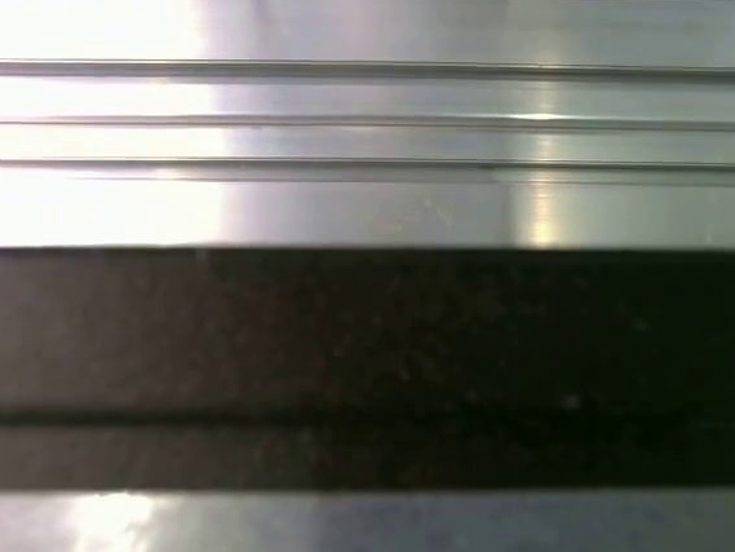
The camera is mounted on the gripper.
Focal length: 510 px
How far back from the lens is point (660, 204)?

20.3 centimetres

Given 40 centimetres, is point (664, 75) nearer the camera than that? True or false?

true

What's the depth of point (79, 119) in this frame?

20.2 centimetres

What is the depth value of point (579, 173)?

20.3 centimetres

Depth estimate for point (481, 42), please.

20.3 centimetres

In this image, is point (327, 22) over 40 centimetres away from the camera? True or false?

false

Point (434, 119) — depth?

20.2 centimetres

